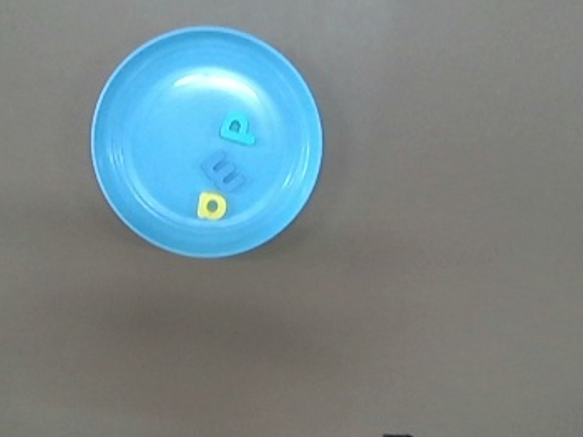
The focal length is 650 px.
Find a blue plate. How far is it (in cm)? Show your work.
Location: (205, 120)
Endpoints: (125, 60), (288, 223)
Size in pixels = √((288 - 125)² + (223 - 60)²) = 231 px
Real size ≈ 19.6 cm
Depth = focal length × real size / size in pixels = 650 × 19.6 / 231 = 55.2 cm
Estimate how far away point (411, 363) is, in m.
0.61
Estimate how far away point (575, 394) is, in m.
0.62
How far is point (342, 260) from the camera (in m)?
0.59
